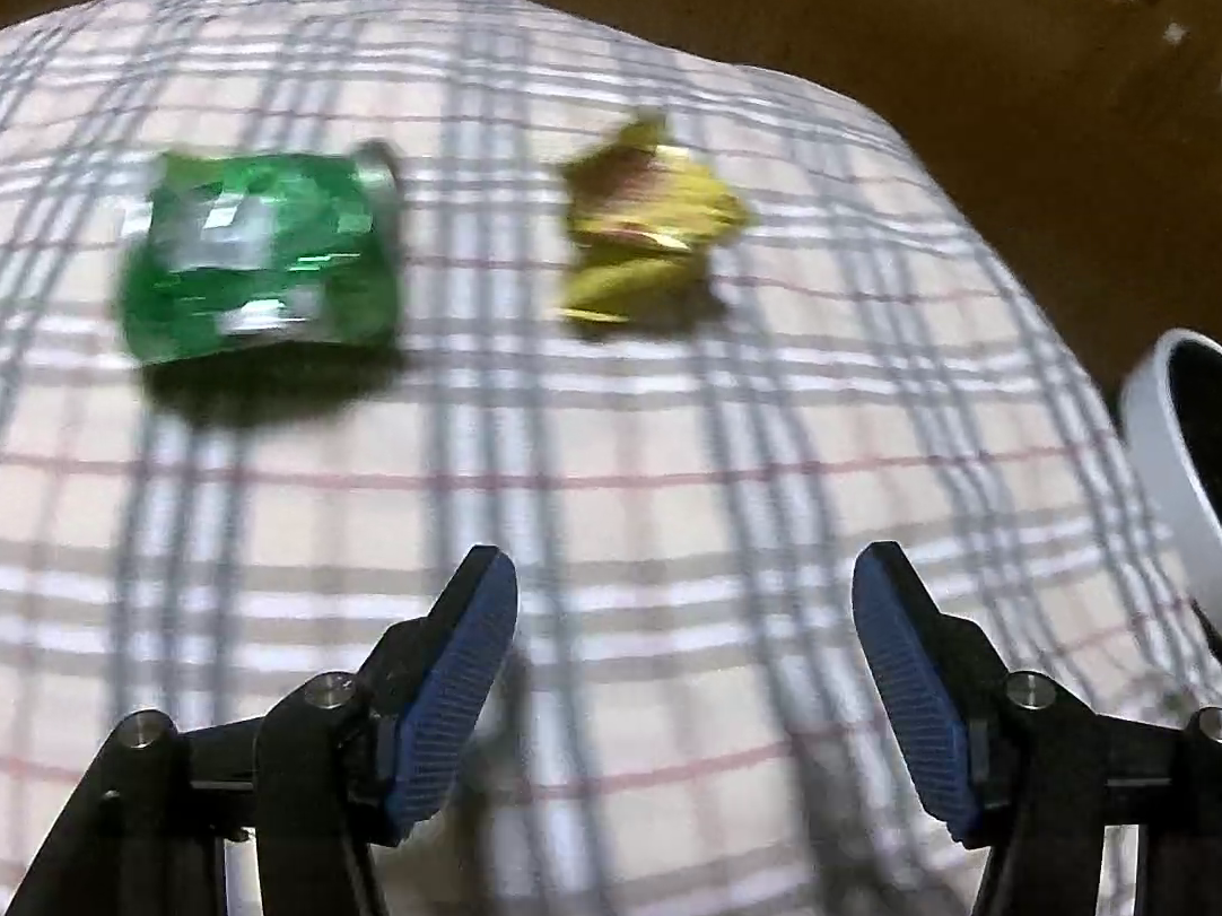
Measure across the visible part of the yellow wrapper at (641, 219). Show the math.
True size: about 5.3 cm
Endpoints: (566, 219), (749, 219)
Size in pixels = 749 - 566 = 183 px
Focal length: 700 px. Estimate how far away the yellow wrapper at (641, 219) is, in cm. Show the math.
Distance from the camera = focal length * true size / size in pixels = 700 * 5.3 / 183 = 20.3 cm
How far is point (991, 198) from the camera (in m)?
0.687
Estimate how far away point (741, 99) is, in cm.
31.9
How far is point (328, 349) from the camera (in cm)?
17.3
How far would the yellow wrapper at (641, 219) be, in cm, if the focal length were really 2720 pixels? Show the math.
Distance from the camera = focal length * true size / size in pixels = 2720 * 5.3 / 183 = 78.8 cm
